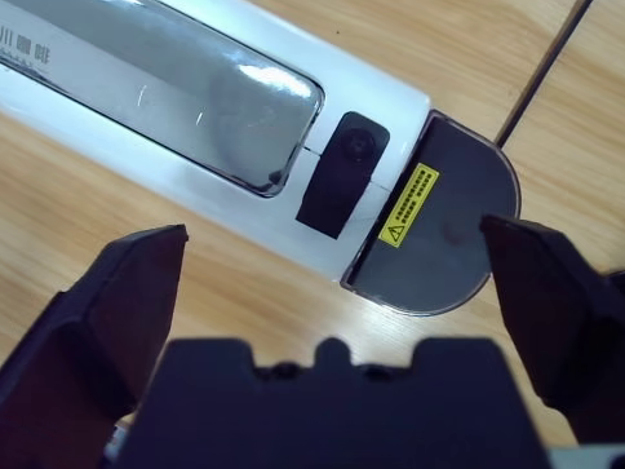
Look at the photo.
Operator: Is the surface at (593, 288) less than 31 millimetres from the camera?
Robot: No
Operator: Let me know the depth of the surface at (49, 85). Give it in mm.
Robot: Around 163 millimetres.
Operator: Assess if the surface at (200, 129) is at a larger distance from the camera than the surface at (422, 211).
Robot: No
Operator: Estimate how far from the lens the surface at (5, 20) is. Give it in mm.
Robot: The depth is 156 millimetres.
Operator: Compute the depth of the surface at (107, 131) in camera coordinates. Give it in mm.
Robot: 167 millimetres from the camera.
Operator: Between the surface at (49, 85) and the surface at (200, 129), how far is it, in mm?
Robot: The distance is about 67 millimetres.
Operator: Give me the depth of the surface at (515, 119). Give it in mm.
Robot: That's 350 millimetres.
